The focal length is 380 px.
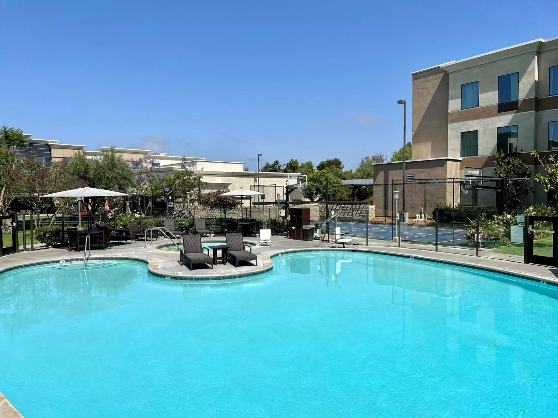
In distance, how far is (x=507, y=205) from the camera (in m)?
24.2

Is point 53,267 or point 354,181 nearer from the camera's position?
point 53,267

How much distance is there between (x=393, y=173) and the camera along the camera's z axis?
104 ft

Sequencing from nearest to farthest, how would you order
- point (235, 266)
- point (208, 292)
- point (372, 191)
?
point (208, 292) → point (235, 266) → point (372, 191)

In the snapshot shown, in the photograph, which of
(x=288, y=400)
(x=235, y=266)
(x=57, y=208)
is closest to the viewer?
(x=288, y=400)

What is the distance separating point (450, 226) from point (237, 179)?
28464 mm

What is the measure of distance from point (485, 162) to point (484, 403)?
27.0 meters

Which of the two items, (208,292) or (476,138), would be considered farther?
(476,138)

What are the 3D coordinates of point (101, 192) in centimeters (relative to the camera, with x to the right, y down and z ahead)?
(-743, -71, 1605)

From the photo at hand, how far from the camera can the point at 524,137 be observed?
26062 millimetres

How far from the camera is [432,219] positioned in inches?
1054

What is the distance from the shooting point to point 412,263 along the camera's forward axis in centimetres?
1373

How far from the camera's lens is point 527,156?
2584 centimetres

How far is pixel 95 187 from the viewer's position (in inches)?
1196

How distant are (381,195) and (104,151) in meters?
25.4

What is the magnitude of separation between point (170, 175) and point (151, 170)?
600 centimetres

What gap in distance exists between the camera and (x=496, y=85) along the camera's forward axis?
27.6 m

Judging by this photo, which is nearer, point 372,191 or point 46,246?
point 46,246

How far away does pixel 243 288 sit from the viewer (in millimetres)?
10523

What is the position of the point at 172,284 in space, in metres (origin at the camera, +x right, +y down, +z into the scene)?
(-3.02, 2.14, 10.84)

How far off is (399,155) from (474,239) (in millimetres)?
60389

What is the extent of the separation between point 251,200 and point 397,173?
18.3m

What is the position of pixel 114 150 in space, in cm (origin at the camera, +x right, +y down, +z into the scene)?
(-1373, -489, 3200)
